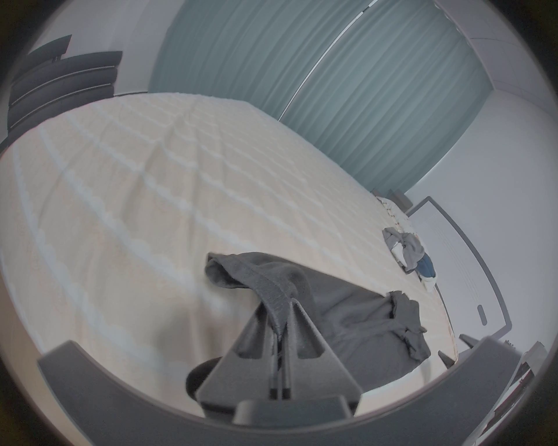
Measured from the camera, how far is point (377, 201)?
3.966 ft

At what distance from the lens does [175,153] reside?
217 millimetres

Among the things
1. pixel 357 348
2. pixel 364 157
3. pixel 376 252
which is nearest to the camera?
pixel 357 348

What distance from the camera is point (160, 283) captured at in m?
0.11

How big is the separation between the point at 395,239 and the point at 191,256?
749 mm

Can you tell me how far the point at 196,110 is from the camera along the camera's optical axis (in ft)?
1.29

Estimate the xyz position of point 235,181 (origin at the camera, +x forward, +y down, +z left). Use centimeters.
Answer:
(25.9, -7.4, 7.6)

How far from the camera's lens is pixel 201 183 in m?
0.21

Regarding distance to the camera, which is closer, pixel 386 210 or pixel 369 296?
pixel 369 296

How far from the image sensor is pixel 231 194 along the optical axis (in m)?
0.23

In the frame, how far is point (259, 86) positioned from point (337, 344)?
5.531 ft

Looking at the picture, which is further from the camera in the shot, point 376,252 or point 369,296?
point 376,252

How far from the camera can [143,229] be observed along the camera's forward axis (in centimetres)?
12.5

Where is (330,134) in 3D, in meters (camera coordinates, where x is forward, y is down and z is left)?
(1.283, -0.861, -0.511)

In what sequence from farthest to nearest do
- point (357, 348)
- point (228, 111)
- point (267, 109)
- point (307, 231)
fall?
point (267, 109)
point (228, 111)
point (307, 231)
point (357, 348)

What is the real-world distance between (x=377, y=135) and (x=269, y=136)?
130.0 centimetres

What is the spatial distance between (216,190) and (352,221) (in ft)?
1.39

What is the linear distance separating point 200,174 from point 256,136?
35.5 centimetres

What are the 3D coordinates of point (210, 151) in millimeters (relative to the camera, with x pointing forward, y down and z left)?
(278, -148, 139)

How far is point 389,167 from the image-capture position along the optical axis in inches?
54.91

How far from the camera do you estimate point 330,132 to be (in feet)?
4.18

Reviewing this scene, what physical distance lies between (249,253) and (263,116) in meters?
1.05

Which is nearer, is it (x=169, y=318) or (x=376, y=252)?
(x=169, y=318)
